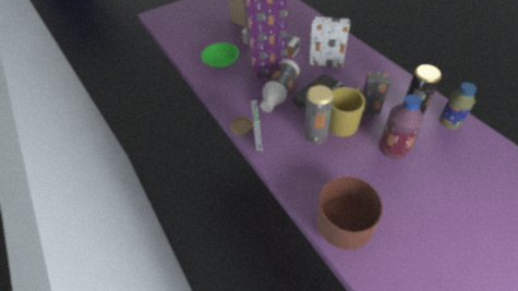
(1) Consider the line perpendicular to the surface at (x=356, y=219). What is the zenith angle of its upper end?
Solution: 0 degrees.
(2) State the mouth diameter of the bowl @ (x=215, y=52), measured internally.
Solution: 9.6 centimeters.
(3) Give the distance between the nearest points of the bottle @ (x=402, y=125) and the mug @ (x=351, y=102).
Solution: 5.5 centimeters.
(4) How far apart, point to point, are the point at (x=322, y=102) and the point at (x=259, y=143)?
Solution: 16.7 centimeters.
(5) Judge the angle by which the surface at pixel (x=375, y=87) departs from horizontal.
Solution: 89 degrees.
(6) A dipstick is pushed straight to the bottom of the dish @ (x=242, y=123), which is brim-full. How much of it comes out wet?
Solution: 0.7 centimeters.
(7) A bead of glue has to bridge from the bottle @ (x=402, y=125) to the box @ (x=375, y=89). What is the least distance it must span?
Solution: 6.8 centimeters.
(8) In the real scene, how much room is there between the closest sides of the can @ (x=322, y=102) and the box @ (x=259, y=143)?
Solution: 10.0 centimeters.
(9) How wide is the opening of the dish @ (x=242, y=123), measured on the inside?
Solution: 4.9 centimeters.
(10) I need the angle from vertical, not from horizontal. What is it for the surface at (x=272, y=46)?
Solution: 0 degrees.
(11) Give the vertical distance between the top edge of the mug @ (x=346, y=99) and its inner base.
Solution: 7.6 centimeters.
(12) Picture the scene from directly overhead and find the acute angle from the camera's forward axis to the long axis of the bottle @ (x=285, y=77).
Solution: 29 degrees.
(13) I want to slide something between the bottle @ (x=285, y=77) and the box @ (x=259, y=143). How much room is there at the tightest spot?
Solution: 4.5 centimeters.
